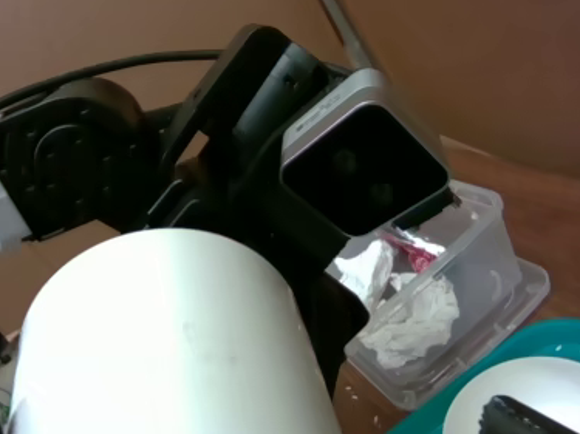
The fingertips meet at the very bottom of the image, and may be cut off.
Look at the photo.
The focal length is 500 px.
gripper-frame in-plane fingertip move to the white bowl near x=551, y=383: 21.9 cm to the right and 17.0 cm down
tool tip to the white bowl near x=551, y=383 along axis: 20.8 cm
